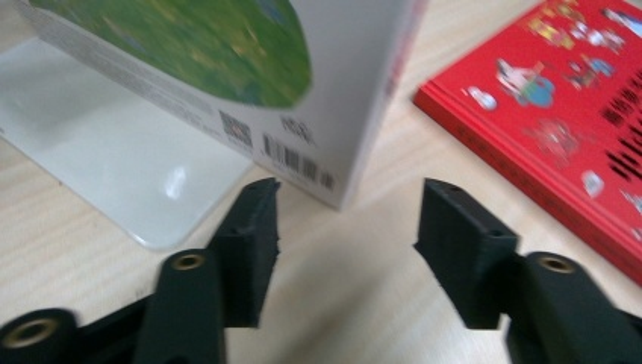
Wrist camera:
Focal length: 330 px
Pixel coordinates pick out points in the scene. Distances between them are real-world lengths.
Distance (the spot at pixel (455, 226), the spot at pixel (185, 140))	0.117 m
Distance (the spot at pixel (226, 232), the spot at pixel (591, 143))	0.170 m
Distance (the spot at pixel (239, 337), the spot at pixel (0, 158))	0.123 m
the spot at pixel (185, 140) z-depth	0.145 m
